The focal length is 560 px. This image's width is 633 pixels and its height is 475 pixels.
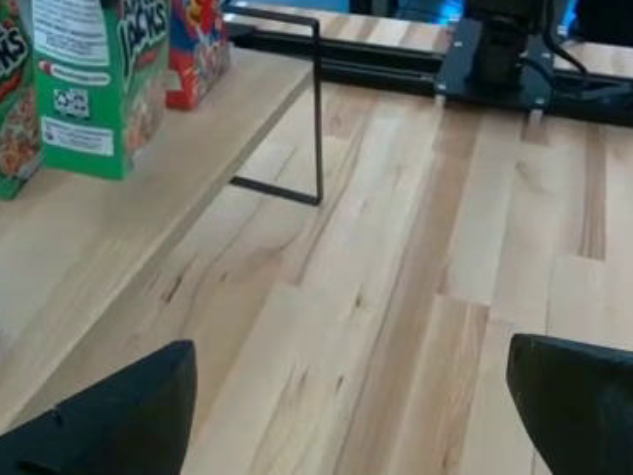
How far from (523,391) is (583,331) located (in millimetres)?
389

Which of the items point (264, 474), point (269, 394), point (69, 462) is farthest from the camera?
point (269, 394)

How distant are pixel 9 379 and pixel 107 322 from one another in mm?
52

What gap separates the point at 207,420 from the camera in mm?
388

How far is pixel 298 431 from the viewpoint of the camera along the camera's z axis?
38.2 cm

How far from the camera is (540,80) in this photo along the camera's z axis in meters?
0.670

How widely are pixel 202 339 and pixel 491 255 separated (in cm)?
26.5

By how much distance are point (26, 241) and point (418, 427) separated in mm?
279

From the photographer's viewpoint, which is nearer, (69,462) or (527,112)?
(69,462)

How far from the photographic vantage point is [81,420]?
0.228 feet

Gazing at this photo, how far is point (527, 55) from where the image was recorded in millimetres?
674

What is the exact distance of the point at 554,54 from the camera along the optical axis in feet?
2.279

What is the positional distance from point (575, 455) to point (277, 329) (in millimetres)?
372

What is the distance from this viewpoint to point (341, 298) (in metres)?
0.470

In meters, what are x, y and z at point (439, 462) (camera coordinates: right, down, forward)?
(0.082, 0.150, 0.365)

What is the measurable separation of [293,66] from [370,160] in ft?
0.623

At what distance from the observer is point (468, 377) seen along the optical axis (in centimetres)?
41.4

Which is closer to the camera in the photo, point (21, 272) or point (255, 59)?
point (21, 272)

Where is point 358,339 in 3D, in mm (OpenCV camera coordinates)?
(33, 81, 439)

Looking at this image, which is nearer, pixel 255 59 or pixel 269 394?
pixel 269 394

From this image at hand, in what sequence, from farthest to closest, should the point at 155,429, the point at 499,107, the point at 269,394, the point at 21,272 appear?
1. the point at 499,107
2. the point at 269,394
3. the point at 21,272
4. the point at 155,429

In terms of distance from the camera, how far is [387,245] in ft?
1.695

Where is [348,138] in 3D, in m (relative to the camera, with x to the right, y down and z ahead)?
(0.035, -0.111, 0.642)
